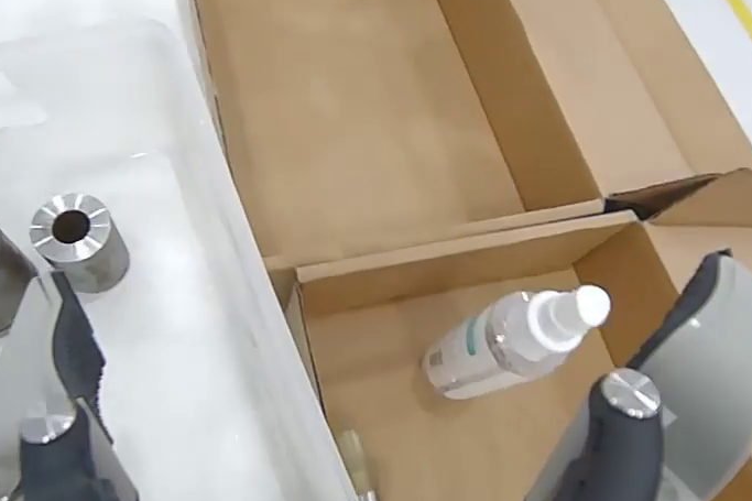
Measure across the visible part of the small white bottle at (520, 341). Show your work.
Real size ≈ 3.7 cm
Endpoints: (495, 302), (542, 374)
Apparent size = √((542 − 495)² + (374 − 302)²) = 86 px
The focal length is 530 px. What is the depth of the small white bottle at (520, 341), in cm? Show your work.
Distance = focal length × real size ÷ apparent size = 530 × 3.7 ÷ 86 = 22.8 cm
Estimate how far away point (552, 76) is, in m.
0.34
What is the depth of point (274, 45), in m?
0.39
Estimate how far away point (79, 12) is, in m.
0.37
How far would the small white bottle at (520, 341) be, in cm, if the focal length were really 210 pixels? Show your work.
Distance = focal length × real size ÷ apparent size = 210 × 3.7 ÷ 86 = 9.0 cm
